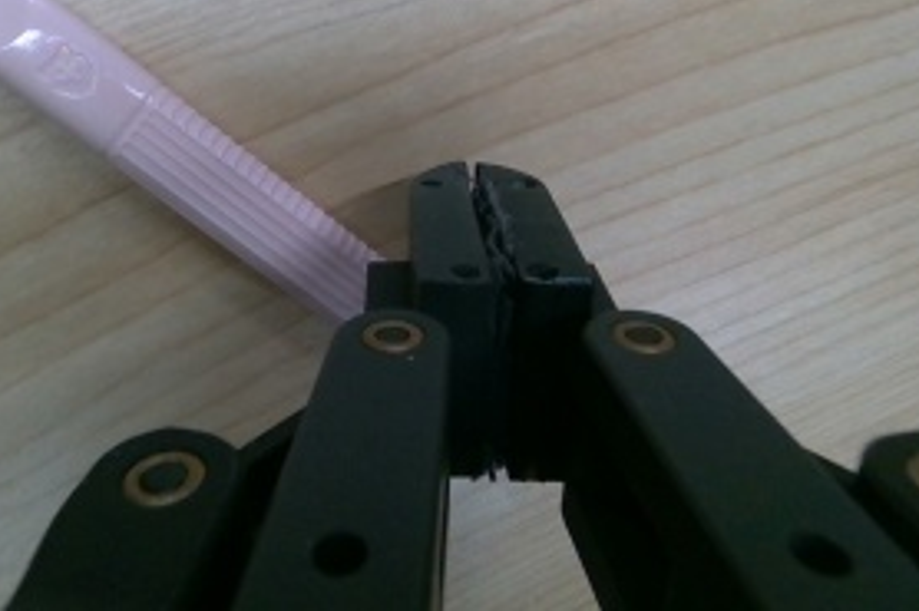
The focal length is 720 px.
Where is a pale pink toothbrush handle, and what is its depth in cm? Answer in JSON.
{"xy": [80, 94], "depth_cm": 9.3}
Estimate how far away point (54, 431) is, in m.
0.103
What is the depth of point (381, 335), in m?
0.075
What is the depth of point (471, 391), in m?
0.079
